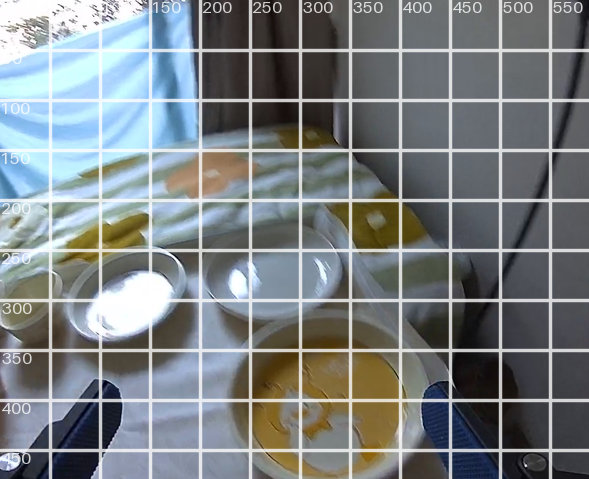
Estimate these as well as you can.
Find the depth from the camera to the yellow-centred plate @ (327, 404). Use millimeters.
339 mm.
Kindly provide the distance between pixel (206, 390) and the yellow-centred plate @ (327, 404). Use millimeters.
136 mm.
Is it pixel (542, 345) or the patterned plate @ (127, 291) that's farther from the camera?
Pixel (542, 345).
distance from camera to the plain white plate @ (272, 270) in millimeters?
511 mm.
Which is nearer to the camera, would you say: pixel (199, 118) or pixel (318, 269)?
Pixel (318, 269).
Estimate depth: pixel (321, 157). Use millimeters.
1185 mm.
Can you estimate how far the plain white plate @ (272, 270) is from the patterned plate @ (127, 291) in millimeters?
221 mm.
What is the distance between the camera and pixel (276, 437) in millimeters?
309 mm.
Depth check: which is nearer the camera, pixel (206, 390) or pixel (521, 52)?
Pixel (206, 390).
